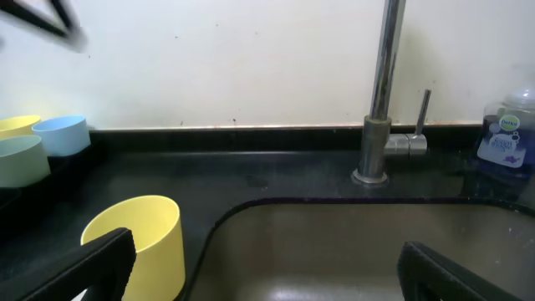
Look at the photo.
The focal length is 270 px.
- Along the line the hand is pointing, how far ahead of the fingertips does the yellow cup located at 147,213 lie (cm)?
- 14.0 cm
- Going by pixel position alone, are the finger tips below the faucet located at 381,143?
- yes
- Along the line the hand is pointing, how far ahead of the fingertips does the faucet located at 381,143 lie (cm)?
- 28.7 cm
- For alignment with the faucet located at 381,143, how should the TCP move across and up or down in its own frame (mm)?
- 161 mm right; 98 mm down
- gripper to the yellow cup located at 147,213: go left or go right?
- left
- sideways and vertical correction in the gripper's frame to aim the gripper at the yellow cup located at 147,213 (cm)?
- 12.2 cm left; 10.6 cm down
